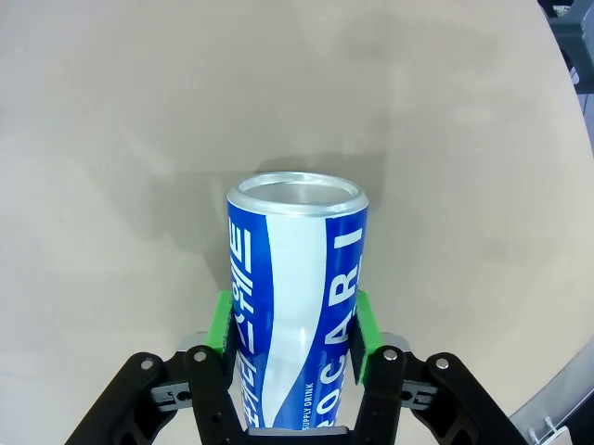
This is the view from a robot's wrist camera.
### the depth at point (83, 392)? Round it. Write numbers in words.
Seventeen centimetres.

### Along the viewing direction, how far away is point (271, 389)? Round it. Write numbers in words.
Twelve centimetres.

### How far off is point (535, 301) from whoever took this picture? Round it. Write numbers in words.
Twenty-one centimetres.

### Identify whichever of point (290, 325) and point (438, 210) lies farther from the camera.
Point (438, 210).

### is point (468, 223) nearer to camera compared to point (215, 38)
No.

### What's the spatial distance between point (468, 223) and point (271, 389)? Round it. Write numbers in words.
Thirteen centimetres.

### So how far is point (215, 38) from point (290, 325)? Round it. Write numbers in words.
Eleven centimetres.

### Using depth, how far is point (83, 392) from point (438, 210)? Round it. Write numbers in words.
Twenty-five centimetres.

